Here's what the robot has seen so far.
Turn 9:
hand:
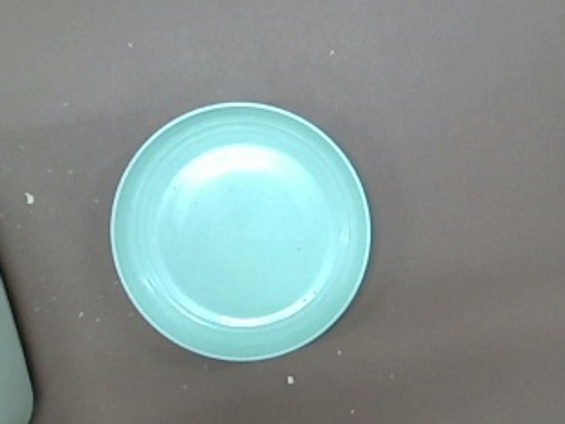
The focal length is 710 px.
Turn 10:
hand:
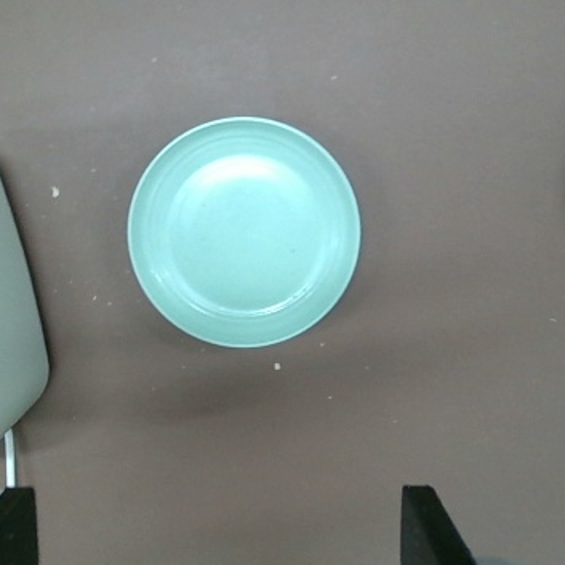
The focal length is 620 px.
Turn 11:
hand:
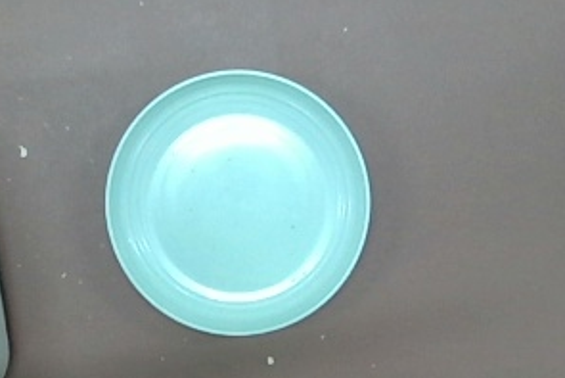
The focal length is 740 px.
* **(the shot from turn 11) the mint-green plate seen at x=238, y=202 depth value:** 576 mm
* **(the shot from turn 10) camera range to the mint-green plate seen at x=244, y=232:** 552 mm
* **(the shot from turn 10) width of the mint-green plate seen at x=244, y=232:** 202 mm
